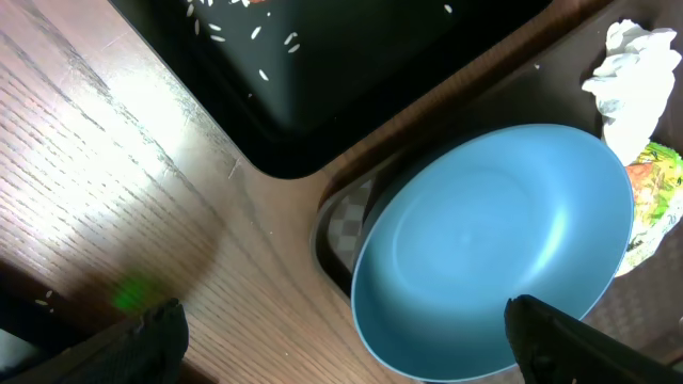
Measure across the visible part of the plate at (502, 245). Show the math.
Actual size ≈ 19.7 cm
Opposite edges: (361, 340), (619, 163)
Apparent size = √((619 − 361)² + (340 − 163)²) = 313 px
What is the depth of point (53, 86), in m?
0.178
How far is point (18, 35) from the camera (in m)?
0.166
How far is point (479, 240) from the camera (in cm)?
27.2
